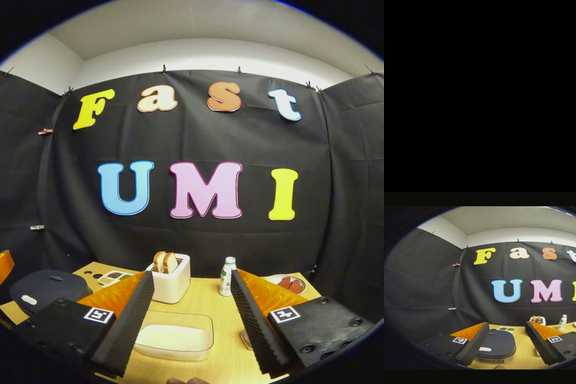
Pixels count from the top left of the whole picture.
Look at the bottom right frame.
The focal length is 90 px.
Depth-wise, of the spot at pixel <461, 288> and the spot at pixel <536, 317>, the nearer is the spot at pixel <536, 317>.
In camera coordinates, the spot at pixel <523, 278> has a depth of 32.7 in.
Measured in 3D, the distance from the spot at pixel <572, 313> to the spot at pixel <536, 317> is 19.9 in.
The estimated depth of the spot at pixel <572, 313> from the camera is 17.8 in.
